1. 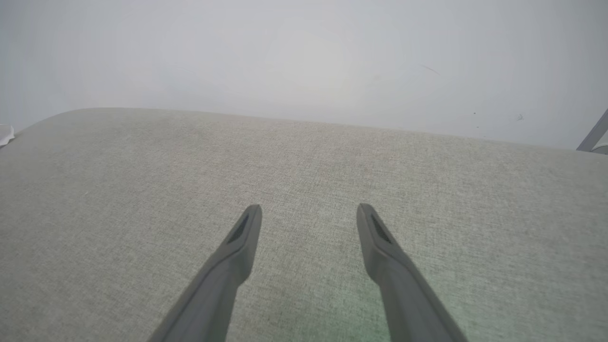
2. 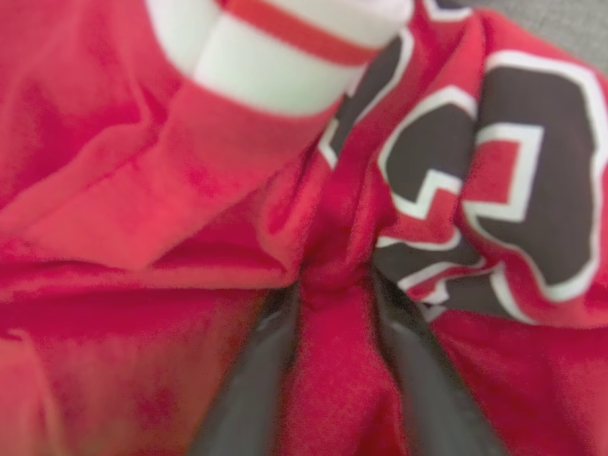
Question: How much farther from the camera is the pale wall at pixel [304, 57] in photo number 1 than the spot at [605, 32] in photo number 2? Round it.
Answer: 30 cm

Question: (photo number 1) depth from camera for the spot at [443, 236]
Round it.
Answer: 15 cm

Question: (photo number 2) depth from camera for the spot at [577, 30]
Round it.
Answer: 9 cm

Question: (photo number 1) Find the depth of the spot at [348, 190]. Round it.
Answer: 19 cm

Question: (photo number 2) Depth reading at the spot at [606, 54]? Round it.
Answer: 9 cm

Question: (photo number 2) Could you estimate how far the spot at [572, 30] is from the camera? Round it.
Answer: 9 cm

